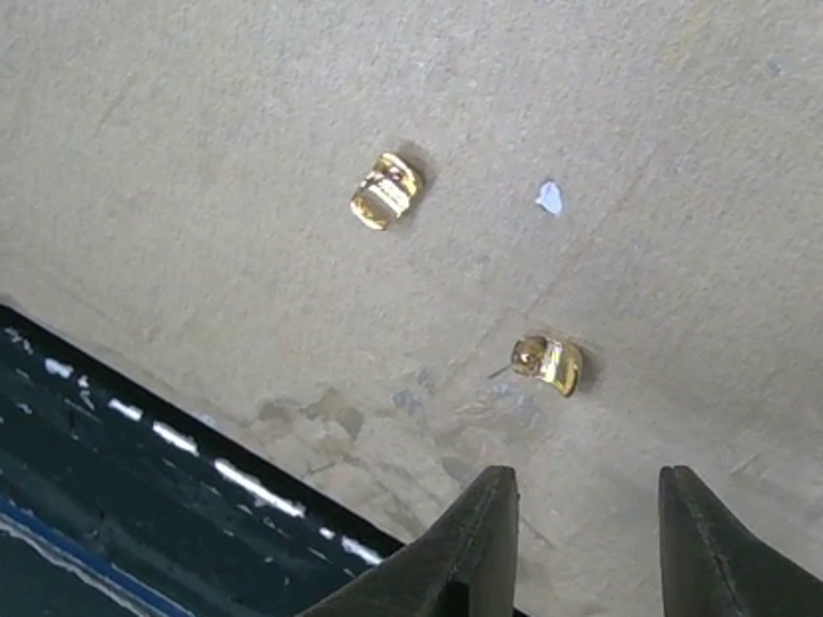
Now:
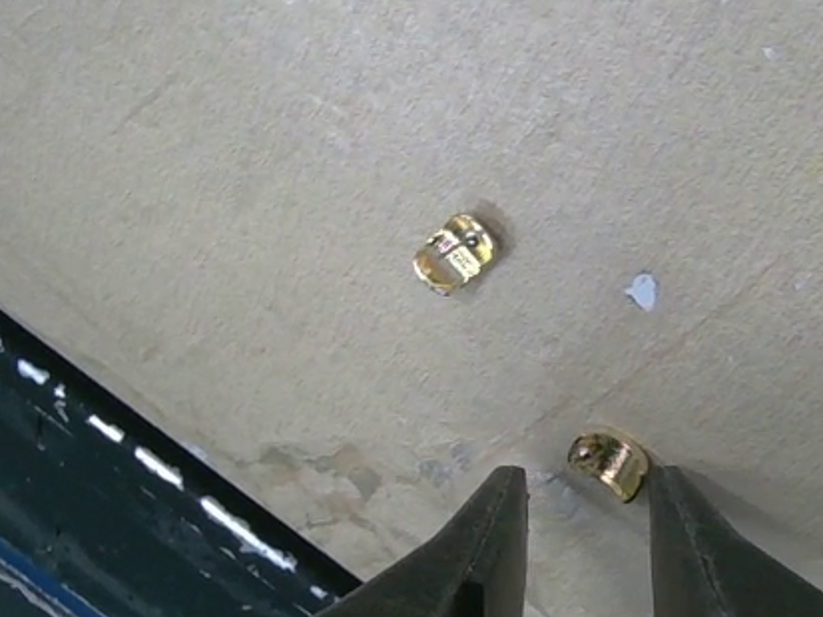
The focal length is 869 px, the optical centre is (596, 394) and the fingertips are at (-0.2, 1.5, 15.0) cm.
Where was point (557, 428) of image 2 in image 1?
[501, 341]
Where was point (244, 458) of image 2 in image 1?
[245, 418]
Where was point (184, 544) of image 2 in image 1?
[207, 507]
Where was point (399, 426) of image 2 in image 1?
[370, 363]
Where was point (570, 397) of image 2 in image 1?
[508, 308]
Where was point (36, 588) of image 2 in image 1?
[90, 569]
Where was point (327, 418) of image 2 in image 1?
[309, 367]
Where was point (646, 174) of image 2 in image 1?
[533, 90]
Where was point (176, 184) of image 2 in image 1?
[150, 173]
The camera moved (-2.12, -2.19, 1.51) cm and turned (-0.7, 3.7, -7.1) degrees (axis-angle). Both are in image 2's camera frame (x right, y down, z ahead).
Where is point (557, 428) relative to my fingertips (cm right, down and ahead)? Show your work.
Match in image 1: (501, 341)
Lens distortion: small
Without the rotation = (501, 341) rotated by (0.7, -3.7, 7.1) degrees = (452, 315)
Parallax in y = 315 − 428 = -113 px
Pixels from centre = 315 − 394 = -79 px
Depth = (focal length × move down − pixels from centre × move ahead) ÷ parallax = (869 × (-2.19) − (-79) × 1.51) ÷ (-113) = (-1903.11 − (-119.29)) ÷ (-113) = -1783.82 ÷ (-113) = 15.8 cm
Right of the camera = (x − centre x) × depth ÷ focal length = (557 − 596) × 15.8 ÷ 869 = -0.7 cm
Down from the camera = (y − centre y) × depth ÷ focal length = (428 − 394) × 15.8 ÷ 869 = 0.6 cm
From the fingertips = (right, down, depth) − fingertips = (-0.7, 0.6, 15.8) − (-0.2, 1.5, 15.0) = (-0.5, -0.9, 0.8) cm
Would the fingertips close on that exact spot? maybe
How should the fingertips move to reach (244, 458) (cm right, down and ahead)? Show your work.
Match in image 1: (245, 418)
Lens distortion: small
Without the rotation = (245, 418) rotated by (0.7, -3.7, 7.1) degrees = (178, 360)
Parallax in y = 360 − 458 = -98 px
Pixels from centre = 360 − 394 = -34 px
Depth = (focal length × move down − pixels from centre × move ahead) ÷ parallax = (869 × (-2.19) − (-34) × 1.51) ÷ (-98) = (-1903.11 − (-51.34)) ÷ (-98) = -1851.77 ÷ (-98) = 18.9 cm
Right of the camera = (x − centre x) × depth ÷ focal length = (244 − 596) × 18.9 ÷ 869 = -7.7 cm
Down from the camera = (y − centre y) × depth ÷ focal length = (458 − 394) × 18.9 ÷ 869 = 1.4 cm
From the fingertips = (right, down, depth) − fingertips = (-7.7, 1.4, 18.9) − (-0.2, 1.5, 15.0) = (-7.5, -0.1, 3.9) cm
Would the fingertips close on that exact spot? no
